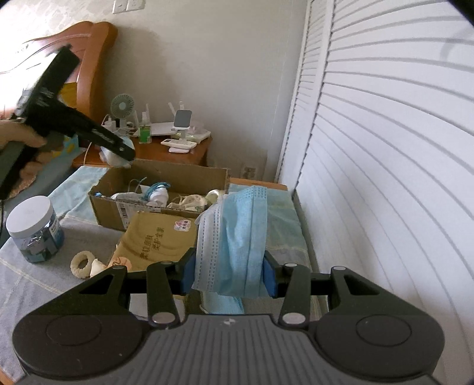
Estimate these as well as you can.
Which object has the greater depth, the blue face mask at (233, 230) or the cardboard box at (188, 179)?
the cardboard box
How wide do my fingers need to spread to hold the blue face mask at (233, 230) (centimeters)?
4.0 cm
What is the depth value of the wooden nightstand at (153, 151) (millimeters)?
762 mm
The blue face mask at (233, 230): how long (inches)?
2.6 in
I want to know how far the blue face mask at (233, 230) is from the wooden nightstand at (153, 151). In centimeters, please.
71.8 cm
